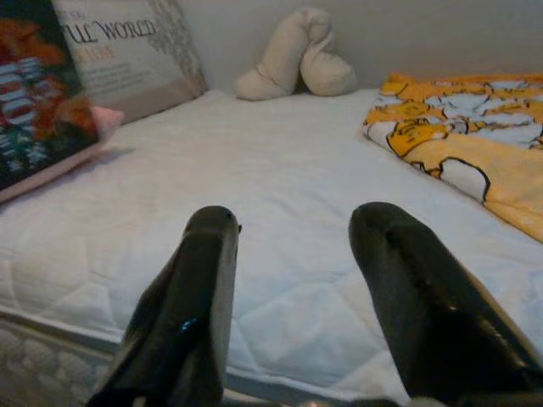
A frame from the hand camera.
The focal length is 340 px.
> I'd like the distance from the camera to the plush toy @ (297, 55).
48.2 inches
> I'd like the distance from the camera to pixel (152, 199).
23.1 inches
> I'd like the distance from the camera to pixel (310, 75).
47.7 inches
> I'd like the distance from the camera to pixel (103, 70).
40.7 inches
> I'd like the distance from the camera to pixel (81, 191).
24.5 inches
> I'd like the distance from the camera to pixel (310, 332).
13.3 inches
